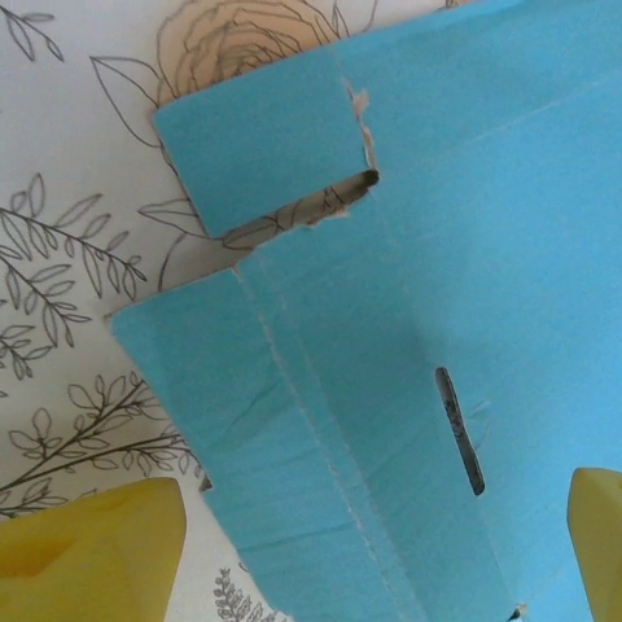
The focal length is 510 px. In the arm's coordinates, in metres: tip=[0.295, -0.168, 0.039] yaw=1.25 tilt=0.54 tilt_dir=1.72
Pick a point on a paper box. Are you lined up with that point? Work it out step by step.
Paper box: pixel (559, 242)
Spot straight below the gripper: (337, 459)
Error right in the image ≈ 0.066 m
Error up in the image ≈ 0.043 m
Image right, in the arm's axes = (cos(yaw), sin(yaw)) = (cos(1.25), sin(1.25)) = (0.315, 0.949)
Image up, in the arm's axes = (-sin(yaw), cos(yaw)) = (-0.949, 0.315)
Move = error right × image right + error up × image up = 0.066 × (0.315, 0.949) + 0.043 × (-0.949, 0.315) = (-0.020, 0.076) m
Target = tip + move = (0.295, -0.168) + (-0.020, 0.076) = (0.275, -0.092) m
Distance to move = √((-0.020)² + 0.076²) = 0.079 m
Lined up (within 0.02 m)? 0.079 ≥ 0.02, so no
